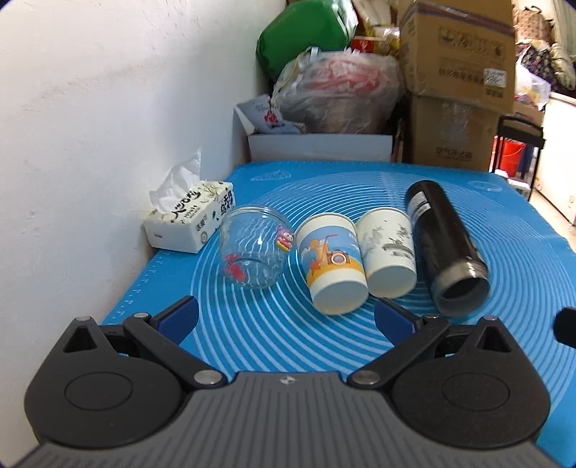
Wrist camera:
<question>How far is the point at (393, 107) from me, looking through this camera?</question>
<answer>0.652 metres.</answer>
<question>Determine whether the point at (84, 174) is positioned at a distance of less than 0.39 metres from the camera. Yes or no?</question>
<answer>Yes.</answer>
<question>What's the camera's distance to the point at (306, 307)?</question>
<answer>0.256 metres.</answer>
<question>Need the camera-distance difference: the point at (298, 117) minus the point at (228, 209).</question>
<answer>0.216 metres.</answer>
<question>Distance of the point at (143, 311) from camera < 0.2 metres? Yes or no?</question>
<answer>No.</answer>
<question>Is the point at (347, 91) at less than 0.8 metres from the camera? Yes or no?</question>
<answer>Yes.</answer>
